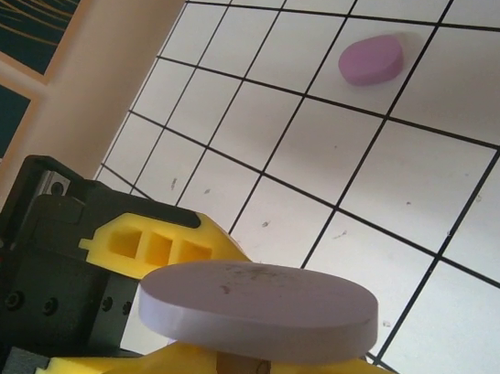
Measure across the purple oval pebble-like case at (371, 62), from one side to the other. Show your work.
True size ~ 4.6 cm
Edges: (364, 39), (379, 83)
Size in pixels = sqrt((379 - 364)**2 + (83 - 39)**2) = 46 px
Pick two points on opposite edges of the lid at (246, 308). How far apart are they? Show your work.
True size ~ 5.1 cm
Edges: (139, 293), (377, 328)
Size in pixels = sqrt((377 - 139)**2 + (328 - 293)**2) = 241 px
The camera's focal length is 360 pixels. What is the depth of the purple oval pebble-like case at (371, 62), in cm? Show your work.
Depth = focal length * true size / size in pixels = 360 * 4.6 / 46 = 36.0 cm
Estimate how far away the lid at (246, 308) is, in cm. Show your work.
Depth = focal length * true size / size in pixels = 360 * 5.1 / 241 = 7.6 cm
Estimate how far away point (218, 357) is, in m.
0.086
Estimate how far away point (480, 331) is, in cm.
26.7
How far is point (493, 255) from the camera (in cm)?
27.4
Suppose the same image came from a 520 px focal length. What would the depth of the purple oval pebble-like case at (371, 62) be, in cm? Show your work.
Depth = focal length * true size / size in pixels = 520 * 4.6 / 46 = 52.0 cm
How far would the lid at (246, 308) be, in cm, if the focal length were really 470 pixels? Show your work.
Depth = focal length * true size / size in pixels = 470 * 5.1 / 241 = 9.9 cm
